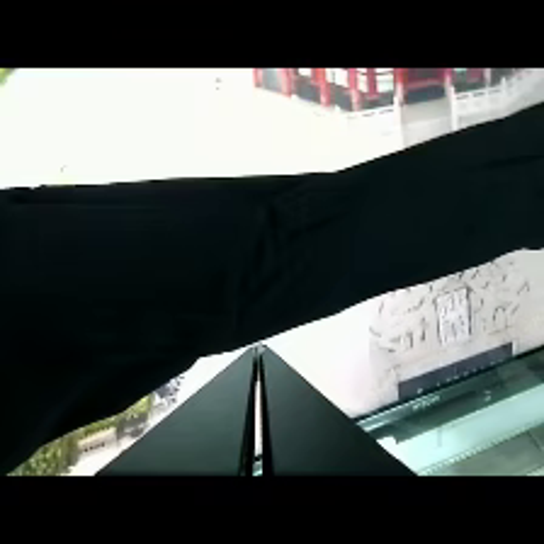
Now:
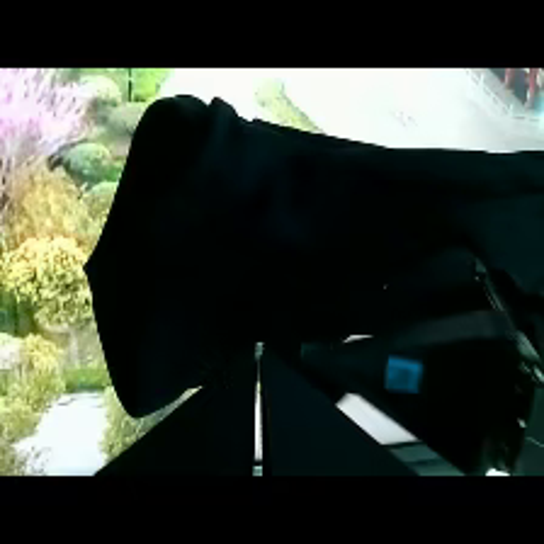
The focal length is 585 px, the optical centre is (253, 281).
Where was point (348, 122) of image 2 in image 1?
[152, 170]
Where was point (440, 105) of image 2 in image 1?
[242, 123]
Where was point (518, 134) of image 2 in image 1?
[336, 122]
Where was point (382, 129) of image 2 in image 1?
[189, 165]
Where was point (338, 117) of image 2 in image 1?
[140, 169]
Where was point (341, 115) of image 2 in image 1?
[142, 166]
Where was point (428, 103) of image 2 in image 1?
[228, 125]
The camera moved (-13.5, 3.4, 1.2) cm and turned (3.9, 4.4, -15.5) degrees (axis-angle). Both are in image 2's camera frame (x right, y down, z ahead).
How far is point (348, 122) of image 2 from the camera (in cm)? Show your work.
Match in image 1: (152, 170)
Lens distortion: small
Without the rotation = (152, 170) rotated by (-3.9, -4.4, 15.5) degrees = (135, 180)
Shift in x = 135 - 348 = -213 px
Pixels from centre = 135 - 253 = -118 px
Depth = (focal length * move right - pixels from centre * move ahead) / shift = (585 * (-13.5) - (-118) * 1.2) / (-213) = (-7897.5 - (-141.6)) / (-213) = -7755.9 / (-213) = 36.4 cm
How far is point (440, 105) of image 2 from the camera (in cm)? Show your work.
Match in image 1: (242, 123)
Lens distortion: small
Without the rotation = (242, 123) rotated by (-3.9, -4.4, 15.5) degrees = (235, 161)
Shift in x = 235 - 440 = -205 px
Pixels from centre = 235 - 253 = -18 px
Depth = (focal length * move right - pixels from centre * move ahead) / shift = (585 * (-13.5) - (-18) * 1.2) / (-205) = (-7897.5 - (-21.6)) / (-205) = -7875.9 / (-205) = 38.4 cm
